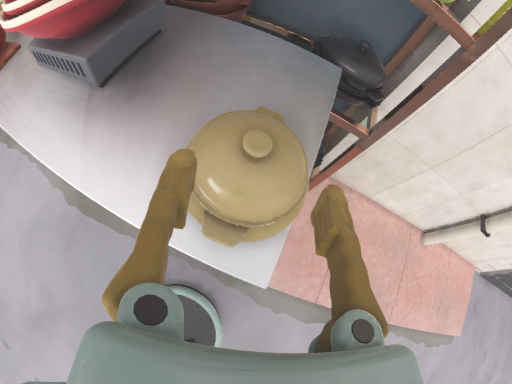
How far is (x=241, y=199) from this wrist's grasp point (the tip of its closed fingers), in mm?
100

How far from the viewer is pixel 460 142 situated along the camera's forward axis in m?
0.634

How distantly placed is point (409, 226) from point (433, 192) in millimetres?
472

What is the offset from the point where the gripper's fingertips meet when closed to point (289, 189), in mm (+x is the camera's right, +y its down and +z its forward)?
(36, 0, 114)

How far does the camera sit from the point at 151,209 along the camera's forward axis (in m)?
0.084

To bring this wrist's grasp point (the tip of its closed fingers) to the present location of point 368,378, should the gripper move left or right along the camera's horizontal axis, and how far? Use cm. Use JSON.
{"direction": "right", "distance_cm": 2.4}

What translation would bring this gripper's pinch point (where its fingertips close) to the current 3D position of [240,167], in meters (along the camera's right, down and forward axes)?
(-0.017, -0.023, 0.097)

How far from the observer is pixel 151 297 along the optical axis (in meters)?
0.051

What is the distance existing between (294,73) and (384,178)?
0.934m

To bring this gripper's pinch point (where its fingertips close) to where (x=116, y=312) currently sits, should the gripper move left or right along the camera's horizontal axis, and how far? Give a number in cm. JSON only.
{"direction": "left", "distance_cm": 4.1}

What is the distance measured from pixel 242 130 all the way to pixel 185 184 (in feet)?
0.526

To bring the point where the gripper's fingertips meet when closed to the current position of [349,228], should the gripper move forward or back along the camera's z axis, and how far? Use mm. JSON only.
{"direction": "back", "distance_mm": 26}

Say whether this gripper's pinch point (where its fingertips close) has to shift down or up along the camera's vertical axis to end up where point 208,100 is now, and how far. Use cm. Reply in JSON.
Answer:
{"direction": "up", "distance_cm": 15.6}

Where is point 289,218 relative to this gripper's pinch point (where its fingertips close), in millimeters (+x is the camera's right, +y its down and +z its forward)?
(41, 35, 144)

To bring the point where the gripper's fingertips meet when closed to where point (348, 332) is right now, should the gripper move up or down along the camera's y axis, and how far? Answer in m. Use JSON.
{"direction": "down", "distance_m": 0.046}

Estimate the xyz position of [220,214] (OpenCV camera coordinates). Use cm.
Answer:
(-3.9, 2.5, 24.5)

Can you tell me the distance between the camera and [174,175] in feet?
0.344

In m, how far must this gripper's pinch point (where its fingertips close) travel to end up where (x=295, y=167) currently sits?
0.130

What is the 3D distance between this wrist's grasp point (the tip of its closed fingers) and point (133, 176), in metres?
0.248

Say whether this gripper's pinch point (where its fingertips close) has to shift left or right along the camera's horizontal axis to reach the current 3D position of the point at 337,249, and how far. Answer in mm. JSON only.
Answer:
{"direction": "right", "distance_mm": 38}
